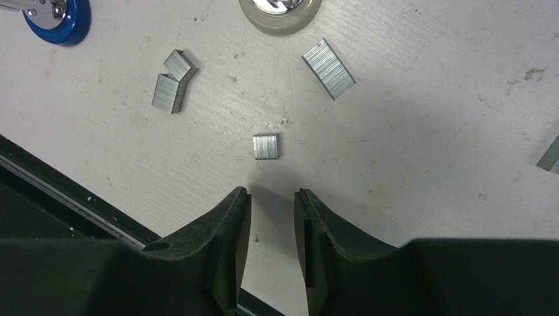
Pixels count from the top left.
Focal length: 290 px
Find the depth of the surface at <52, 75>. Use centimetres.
16.8 centimetres
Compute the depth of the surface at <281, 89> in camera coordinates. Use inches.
5.5 inches
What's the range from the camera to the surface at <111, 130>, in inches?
6.6 inches
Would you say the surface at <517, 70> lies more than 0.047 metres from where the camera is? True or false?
True
